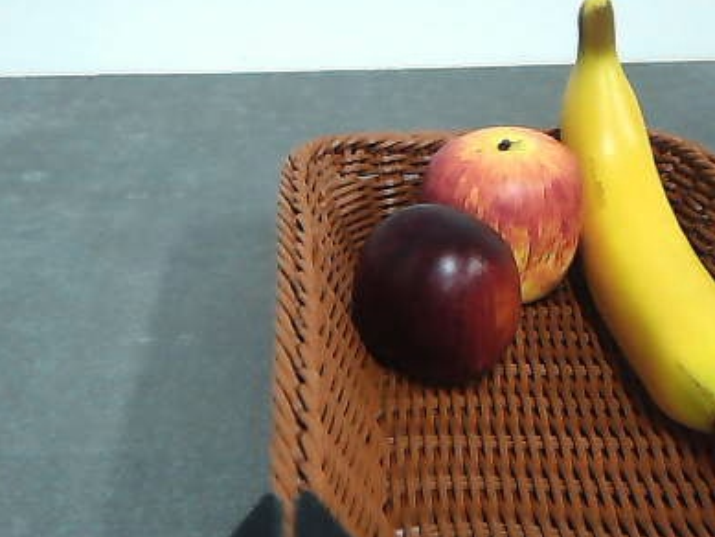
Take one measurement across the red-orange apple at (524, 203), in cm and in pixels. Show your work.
Physical size ~ 7.0 cm
Endpoints: (458, 134), (574, 255)
Size in pixels = sqrt((574 - 458)**2 + (255 - 134)**2) = 168 px
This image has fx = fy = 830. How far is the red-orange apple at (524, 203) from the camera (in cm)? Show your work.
Depth = focal length * physical size / size in pixels = 830 * 7.0 / 168 = 34.6 cm
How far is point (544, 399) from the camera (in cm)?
31.8
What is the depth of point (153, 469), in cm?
29.9
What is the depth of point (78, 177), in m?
0.519
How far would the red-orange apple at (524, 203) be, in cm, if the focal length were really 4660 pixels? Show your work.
Depth = focal length * physical size / size in pixels = 4660 * 7.0 / 168 = 194.2 cm
